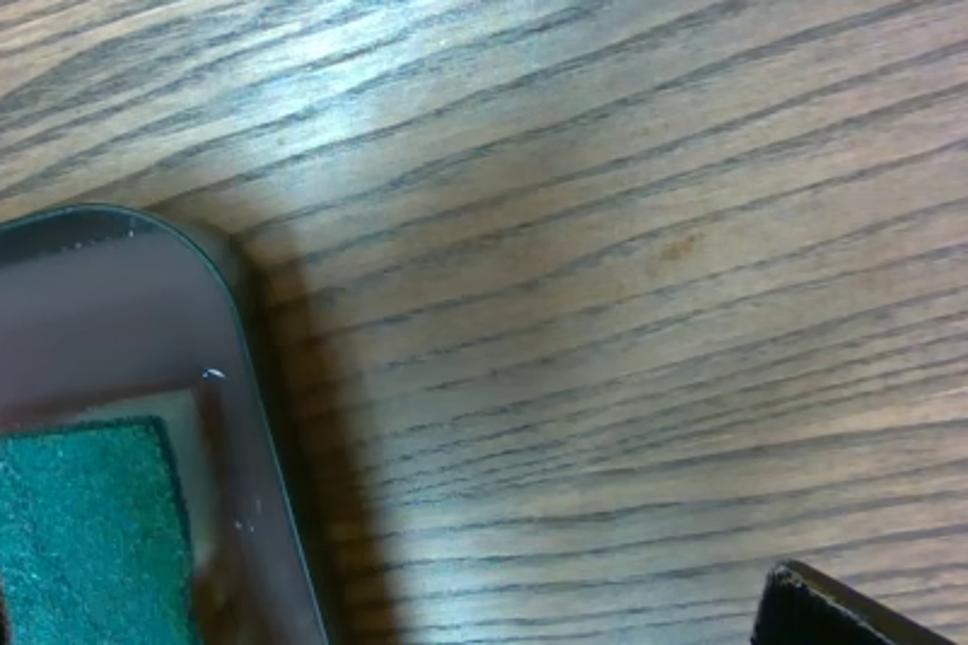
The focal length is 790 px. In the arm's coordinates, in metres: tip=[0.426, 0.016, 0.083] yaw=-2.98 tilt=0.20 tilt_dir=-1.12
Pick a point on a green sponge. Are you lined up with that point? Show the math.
Green sponge: at (54, 501)
Going straight down, the gripper lands at: (400, 374)
Offset right in the picture ≈ -0.069 m
Offset up in the picture ≈ -0.019 m
Picture right, in the arm's axes = (cos(yaw), sin(yaw)) = (cos(-2.98), sin(-2.98)) = (-0.987, -0.161)
Picture up, in the arm's axes = (-sin(yaw), cos(yaw)) = (0.161, -0.987)
Move = offset right · picture right + offset up · picture up = -0.069 · (-0.987, -0.161) + (-0.019) · (0.161, -0.987) = (0.065, 0.030) m
Target = tip + move = (0.426, 0.016) + (0.065, 0.030) = (0.491, 0.046) m
Length of the move = √(0.065² + 0.030²) = 0.072 m
Lined up (within 0.02 m)? 0.072 ≥ 0.02, so no
